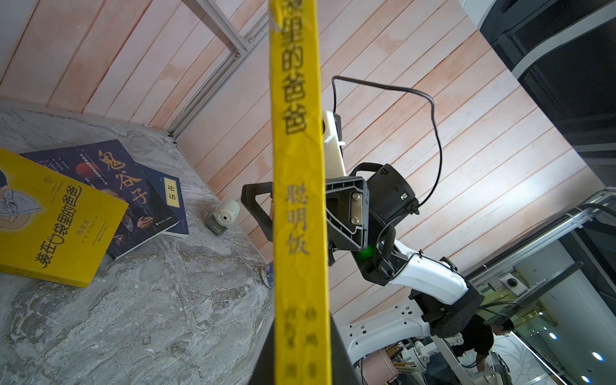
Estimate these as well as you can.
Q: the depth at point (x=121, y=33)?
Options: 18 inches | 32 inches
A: 18 inches
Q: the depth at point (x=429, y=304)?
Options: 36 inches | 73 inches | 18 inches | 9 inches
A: 18 inches
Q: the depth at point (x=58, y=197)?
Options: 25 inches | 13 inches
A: 13 inches
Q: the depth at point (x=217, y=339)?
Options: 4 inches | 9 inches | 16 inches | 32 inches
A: 16 inches
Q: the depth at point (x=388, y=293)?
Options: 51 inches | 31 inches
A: 31 inches
